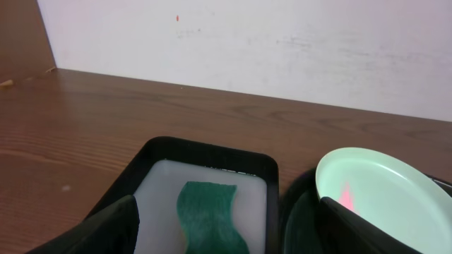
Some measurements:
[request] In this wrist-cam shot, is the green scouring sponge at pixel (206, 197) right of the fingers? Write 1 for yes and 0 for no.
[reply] 0
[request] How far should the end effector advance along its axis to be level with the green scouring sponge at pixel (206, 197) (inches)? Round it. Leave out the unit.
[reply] 5
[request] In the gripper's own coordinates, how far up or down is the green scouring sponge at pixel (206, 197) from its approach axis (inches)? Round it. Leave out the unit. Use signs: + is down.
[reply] 5
